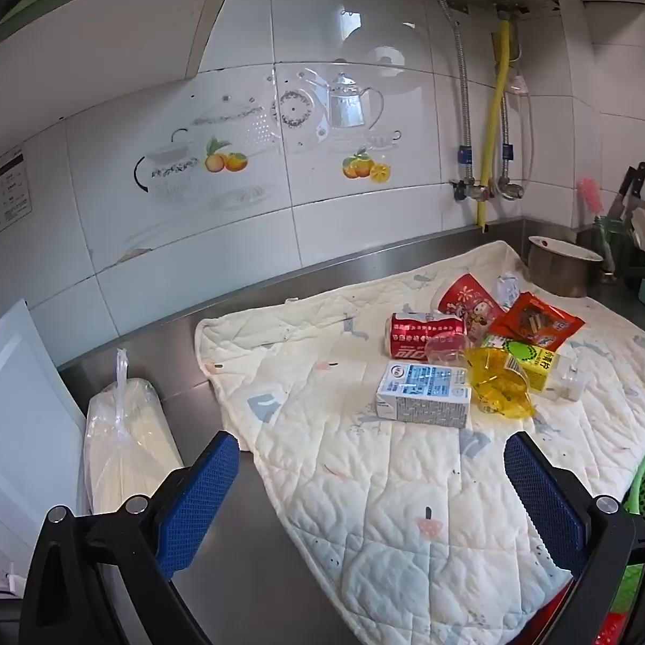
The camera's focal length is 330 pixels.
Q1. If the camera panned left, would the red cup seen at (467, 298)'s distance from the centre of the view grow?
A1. yes

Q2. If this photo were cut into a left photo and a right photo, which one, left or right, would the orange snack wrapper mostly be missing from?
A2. left

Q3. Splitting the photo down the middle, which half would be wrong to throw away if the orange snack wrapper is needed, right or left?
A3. right

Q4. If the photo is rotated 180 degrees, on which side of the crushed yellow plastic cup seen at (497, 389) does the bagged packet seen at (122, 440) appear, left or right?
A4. right

